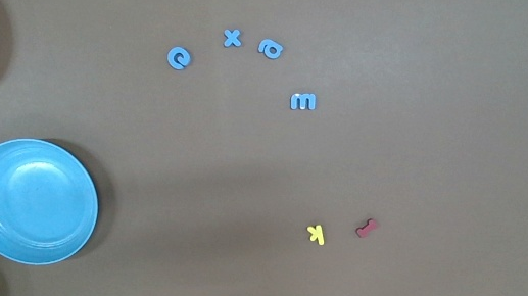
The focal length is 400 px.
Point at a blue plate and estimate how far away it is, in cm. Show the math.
Position in the image: (32, 200)
Edge pixels: (33, 139), (33, 264)
Size in pixels = 264 - 139 = 125 px
Actual size: about 19.7 cm
Depth = focal length * actual size / size in pixels = 400 * 19.7 / 125 = 63.0 cm
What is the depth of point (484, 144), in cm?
62.3
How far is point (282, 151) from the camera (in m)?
0.62
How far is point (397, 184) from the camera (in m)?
0.63
